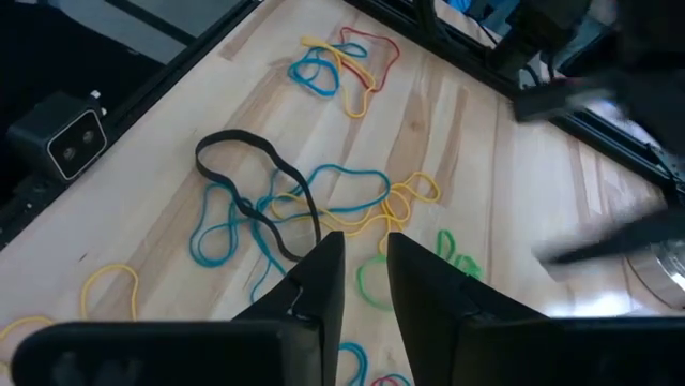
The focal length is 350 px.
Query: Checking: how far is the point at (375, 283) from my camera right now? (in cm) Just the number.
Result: 31.4
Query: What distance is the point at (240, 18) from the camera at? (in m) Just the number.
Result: 0.427
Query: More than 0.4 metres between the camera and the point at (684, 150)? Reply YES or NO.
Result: NO.
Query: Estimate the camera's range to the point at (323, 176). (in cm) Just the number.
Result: 35.3
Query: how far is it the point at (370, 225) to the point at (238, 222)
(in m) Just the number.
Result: 0.127
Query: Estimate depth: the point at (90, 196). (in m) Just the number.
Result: 0.263
